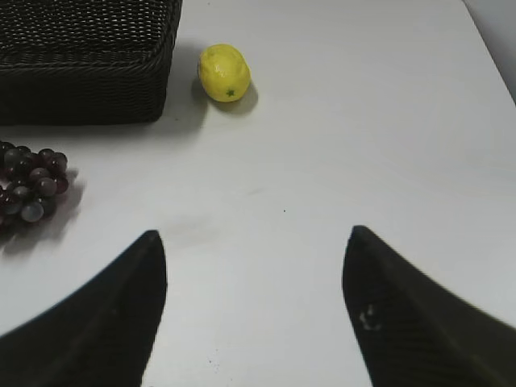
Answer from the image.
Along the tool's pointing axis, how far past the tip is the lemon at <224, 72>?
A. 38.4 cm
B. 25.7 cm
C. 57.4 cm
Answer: A
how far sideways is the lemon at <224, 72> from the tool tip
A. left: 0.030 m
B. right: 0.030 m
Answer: A
